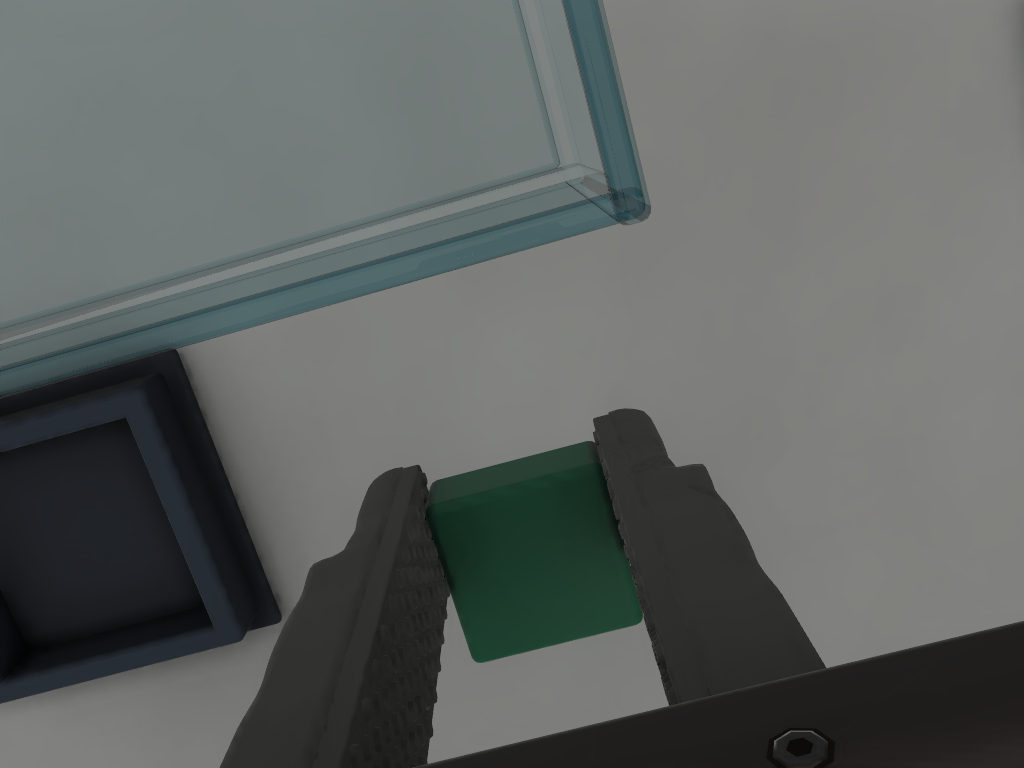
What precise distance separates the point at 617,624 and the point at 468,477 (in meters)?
0.042

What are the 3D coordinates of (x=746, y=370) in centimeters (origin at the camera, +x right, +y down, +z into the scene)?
(7.5, -0.4, 28.2)

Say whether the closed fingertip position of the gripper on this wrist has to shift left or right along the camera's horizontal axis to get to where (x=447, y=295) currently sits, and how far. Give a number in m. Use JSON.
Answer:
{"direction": "left", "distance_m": 0.022}

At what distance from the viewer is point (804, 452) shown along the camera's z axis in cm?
29.0

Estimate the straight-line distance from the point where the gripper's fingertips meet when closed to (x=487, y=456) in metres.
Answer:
0.105

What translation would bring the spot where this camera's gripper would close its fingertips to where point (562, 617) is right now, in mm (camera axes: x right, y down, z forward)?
(8, 24, -8)

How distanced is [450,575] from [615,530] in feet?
0.110

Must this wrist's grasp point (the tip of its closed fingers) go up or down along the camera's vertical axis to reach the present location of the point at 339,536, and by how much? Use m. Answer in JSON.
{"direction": "down", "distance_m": 0.029}

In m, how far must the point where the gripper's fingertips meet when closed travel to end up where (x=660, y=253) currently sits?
0.116

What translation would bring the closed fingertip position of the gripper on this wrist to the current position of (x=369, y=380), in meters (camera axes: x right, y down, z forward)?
(-0.047, -0.024, 0.098)

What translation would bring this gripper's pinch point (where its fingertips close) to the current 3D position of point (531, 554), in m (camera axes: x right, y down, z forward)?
(0.002, 0.011, -0.012)

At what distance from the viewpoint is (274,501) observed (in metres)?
0.293

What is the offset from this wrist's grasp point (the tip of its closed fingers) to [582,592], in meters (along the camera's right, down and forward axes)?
(0.012, 0.019, -0.010)

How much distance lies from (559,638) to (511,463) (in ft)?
0.119

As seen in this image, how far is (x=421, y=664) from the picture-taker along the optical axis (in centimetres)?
14.0

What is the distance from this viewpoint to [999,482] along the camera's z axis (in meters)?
0.293

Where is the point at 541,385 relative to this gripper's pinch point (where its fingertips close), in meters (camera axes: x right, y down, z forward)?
(0.008, -0.022, 0.099)

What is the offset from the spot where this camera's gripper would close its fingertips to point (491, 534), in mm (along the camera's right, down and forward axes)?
(-6, 7, -13)

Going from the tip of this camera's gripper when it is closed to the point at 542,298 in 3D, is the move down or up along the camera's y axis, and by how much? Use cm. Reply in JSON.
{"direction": "up", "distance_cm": 4.9}

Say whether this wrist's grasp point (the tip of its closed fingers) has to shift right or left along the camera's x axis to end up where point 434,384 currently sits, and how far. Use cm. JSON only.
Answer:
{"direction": "left", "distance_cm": 2.7}
